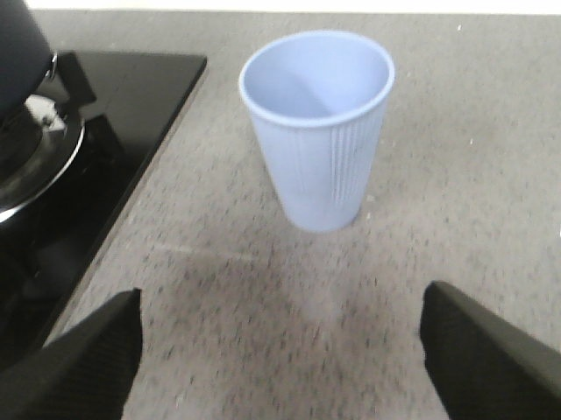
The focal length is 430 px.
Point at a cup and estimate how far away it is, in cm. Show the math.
Pixel: (316, 87)
Edges: (283, 209), (328, 31)
Size in the image = √((328 - 283)² + (209 - 31)²) = 184 px
Actual size ≈ 11.5 cm
Depth = focal length · actual size / size in the image = 430 · 11.5 / 184 = 26.9 cm
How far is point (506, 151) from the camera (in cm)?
32.5
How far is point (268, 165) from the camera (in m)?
0.256
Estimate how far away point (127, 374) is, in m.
0.106
